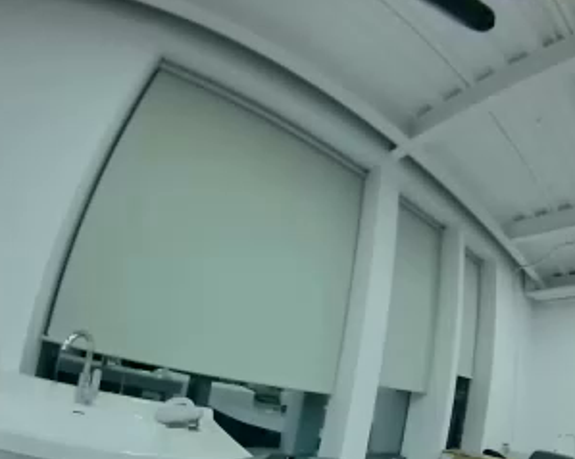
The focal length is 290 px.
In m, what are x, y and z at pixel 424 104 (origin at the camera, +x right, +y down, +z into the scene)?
(0.955, -0.934, 2.019)

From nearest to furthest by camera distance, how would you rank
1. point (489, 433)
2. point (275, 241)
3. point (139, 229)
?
point (139, 229) → point (275, 241) → point (489, 433)

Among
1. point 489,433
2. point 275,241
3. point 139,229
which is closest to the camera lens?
point 139,229

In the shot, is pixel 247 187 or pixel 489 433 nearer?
pixel 247 187

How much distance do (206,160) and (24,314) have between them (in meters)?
1.137

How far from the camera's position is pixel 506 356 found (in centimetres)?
260.5

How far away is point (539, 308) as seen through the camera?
126.87 inches

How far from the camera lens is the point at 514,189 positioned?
243.6 centimetres

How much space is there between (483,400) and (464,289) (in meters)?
1.188

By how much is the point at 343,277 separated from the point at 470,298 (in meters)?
1.913

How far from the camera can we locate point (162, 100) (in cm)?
157.4

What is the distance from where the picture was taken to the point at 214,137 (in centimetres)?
166.5

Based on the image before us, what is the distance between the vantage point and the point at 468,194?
7.873 feet

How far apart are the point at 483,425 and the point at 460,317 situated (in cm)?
124.2

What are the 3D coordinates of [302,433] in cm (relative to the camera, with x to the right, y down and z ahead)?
(11.2, 138.2, 165.0)

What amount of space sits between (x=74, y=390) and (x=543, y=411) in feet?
15.386

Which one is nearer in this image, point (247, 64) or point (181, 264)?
point (181, 264)

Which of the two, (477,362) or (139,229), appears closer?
(139,229)

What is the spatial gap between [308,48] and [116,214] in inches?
59.28

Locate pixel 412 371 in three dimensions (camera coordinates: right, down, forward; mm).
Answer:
(1003, 1070, 1973)

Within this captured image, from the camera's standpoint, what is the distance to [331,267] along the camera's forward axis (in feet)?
5.943

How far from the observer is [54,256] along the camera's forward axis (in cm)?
98.5

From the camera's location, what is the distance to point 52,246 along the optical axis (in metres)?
0.945
